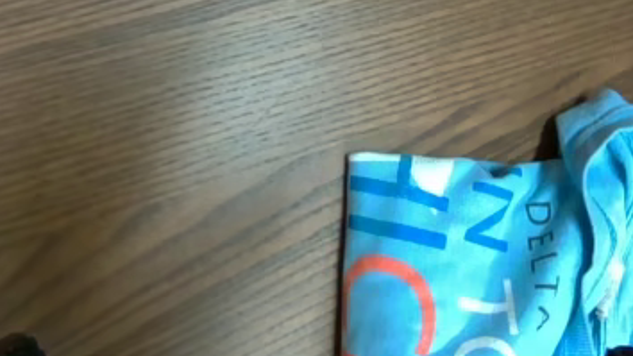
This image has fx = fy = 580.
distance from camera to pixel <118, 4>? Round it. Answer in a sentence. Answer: Relative to the camera, pixel <118, 4> sits at a depth of 11 in.
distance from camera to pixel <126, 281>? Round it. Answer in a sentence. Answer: Relative to the camera, pixel <126, 281> sits at a depth of 12 in.
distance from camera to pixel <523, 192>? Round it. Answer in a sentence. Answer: Relative to the camera, pixel <523, 192> sits at a depth of 13 in.
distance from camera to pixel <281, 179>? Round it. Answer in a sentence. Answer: Relative to the camera, pixel <281, 179> sits at a depth of 12 in.
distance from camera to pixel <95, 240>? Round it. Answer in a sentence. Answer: Relative to the camera, pixel <95, 240> sits at a depth of 12 in.
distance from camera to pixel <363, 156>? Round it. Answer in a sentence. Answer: Relative to the camera, pixel <363, 156> sits at a depth of 12 in.
